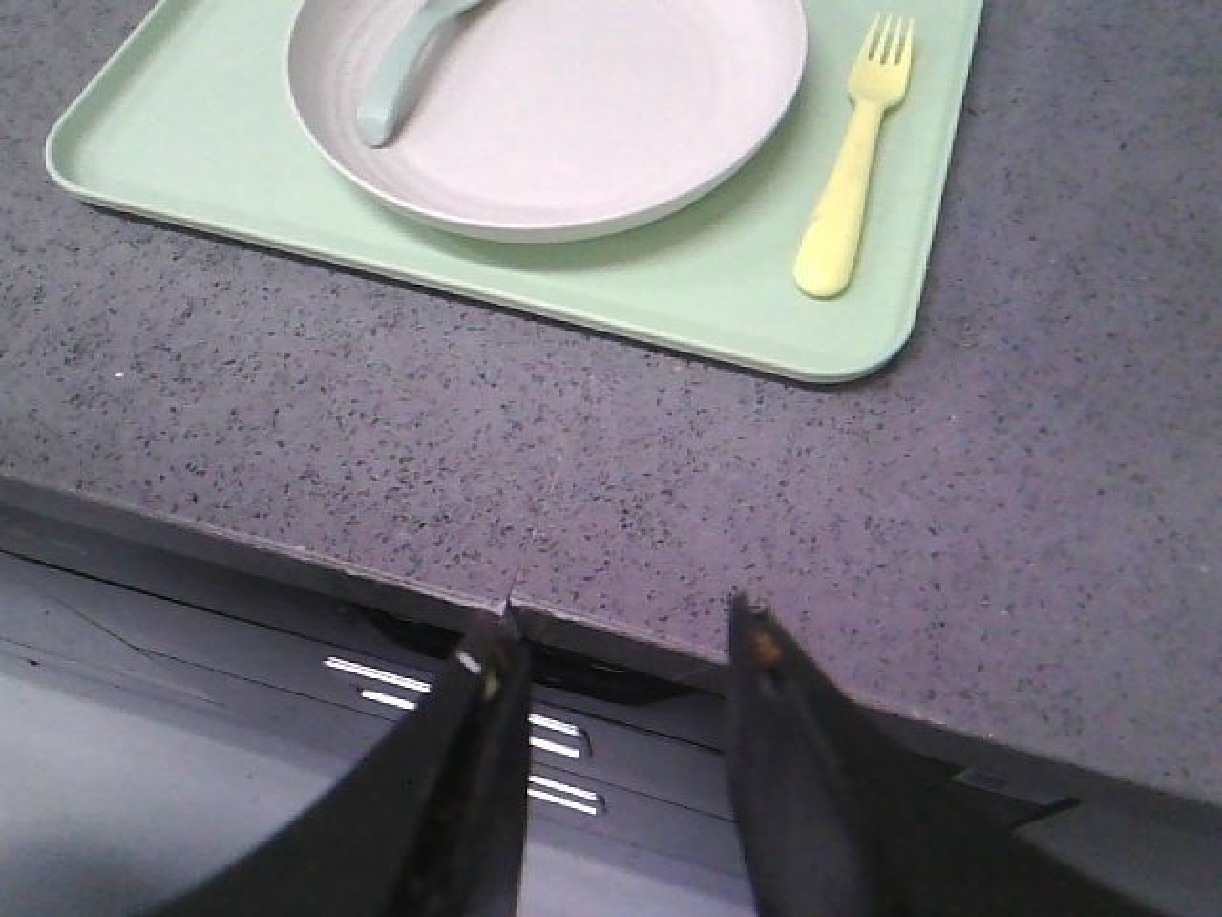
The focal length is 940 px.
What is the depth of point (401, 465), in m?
0.344
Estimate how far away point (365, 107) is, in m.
0.410
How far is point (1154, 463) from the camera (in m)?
0.333
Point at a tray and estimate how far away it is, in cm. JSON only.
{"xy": [180, 134], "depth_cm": 42.9}
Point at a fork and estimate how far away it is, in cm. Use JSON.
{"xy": [884, 58], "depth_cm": 43.5}
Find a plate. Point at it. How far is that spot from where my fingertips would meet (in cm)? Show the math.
Where the fingertips would meet: at (629, 694), depth ≈ 11.7 cm
Plate: at (569, 119), depth ≈ 42.1 cm
Ahead = object depth − fingertip depth = 42.1 − 11.7 = 30.4 cm
Right of the fingertips ≈ -1.9 cm
Down from the fingertips ≈ -17.3 cm
Straight-line distance = √(ahead² + right² + down²) = √(30.4² + (-1.9)² + (-17.3)²) = 35.0 cm
